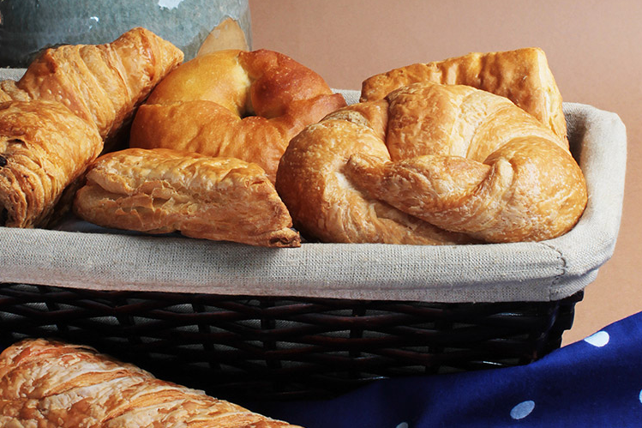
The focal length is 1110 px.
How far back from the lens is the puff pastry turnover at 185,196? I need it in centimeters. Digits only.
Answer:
48.8
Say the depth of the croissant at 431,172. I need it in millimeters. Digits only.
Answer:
482
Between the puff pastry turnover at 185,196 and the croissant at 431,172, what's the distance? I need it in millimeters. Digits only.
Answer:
108
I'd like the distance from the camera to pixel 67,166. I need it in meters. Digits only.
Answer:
0.530
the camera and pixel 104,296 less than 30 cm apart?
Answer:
No.
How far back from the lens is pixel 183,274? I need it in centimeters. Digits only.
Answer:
47.3
